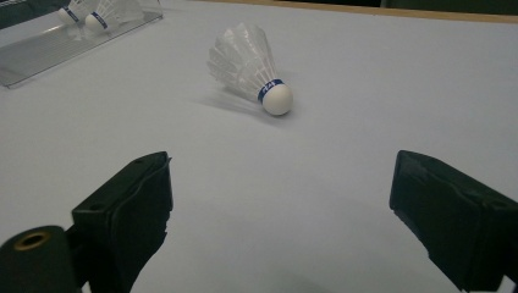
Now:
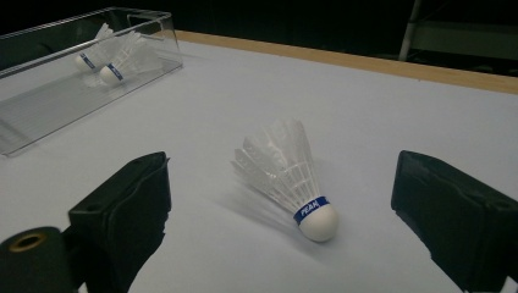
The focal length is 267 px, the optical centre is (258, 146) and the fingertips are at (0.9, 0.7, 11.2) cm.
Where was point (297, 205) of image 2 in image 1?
[259, 87]
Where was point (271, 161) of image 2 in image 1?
[238, 53]
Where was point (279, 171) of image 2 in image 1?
[245, 62]
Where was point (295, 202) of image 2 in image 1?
[257, 85]
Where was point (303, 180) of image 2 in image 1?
[263, 67]
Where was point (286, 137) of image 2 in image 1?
[249, 35]
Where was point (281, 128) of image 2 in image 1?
[245, 29]
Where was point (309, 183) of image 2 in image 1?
[269, 70]
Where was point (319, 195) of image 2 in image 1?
[276, 78]
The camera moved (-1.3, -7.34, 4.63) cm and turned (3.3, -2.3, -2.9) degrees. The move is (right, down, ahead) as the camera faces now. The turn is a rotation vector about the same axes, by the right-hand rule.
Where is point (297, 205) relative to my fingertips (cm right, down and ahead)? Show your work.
Same point in image 1: (259, 87)
Lens distortion: small
With the camera's turn undone = (259, 87) rotated by (-3.3, 2.3, 2.9) degrees = (272, 103)
Disparity in y = 103 − 205 = -102 px
Pixels from centre = 103 − 146 = -43 px
Depth = (focal length × move down − pixels from centre × move ahead) / disparity = (267 × (-7.34) − (-43) × 4.63) / (-102) = (-1959.78 − (-199.09)) / (-102) = -1760.69 / (-102) = 17.3 cm
Right of the camera = (x − centre x) × depth / focal length = (297 − 258) × 17.3 / 267 = 2.5 cm
Down from the camera = (y − centre y) × depth / focal length = (205 − 146) × 17.3 / 267 = 3.8 cm
From the fingertips = (right, down, depth) − fingertips = (2.5, 3.8, 17.3) − (0.9, 0.7, 11.2) = (1.6, 3.1, 6.1) cm
Would closing now pinch that exact spot? no
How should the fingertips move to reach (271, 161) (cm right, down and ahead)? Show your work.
Same point in image 1: (238, 53)
Lens distortion: small
With the camera's turn undone = (238, 53) rotated by (-3.3, 2.3, 2.9) degrees = (253, 69)
Disparity in y = 69 − 161 = -92 px
Pixels from centre = 69 − 146 = -77 px
Depth = (focal length × move down − pixels from centre × move ahead) / disparity = (267 × (-7.34) − (-77) × 4.63) / (-92) = (-1959.78 − (-356.51)) / (-92) = -1603.27 / (-92) = 17.4 cm
Right of the camera = (x − centre x) × depth / focal length = (271 − 258) × 17.4 / 267 = 0.8 cm
Down from the camera = (y − centre y) × depth / focal length = (161 − 146) × 17.4 / 267 = 1.0 cm
From the fingertips = (right, down, depth) − fingertips = (0.8, 1.0, 17.4) − (0.9, 0.7, 11.2) = (-0.1, 0.3, 6.2) cm
Would closing now pinch that exact spot? no
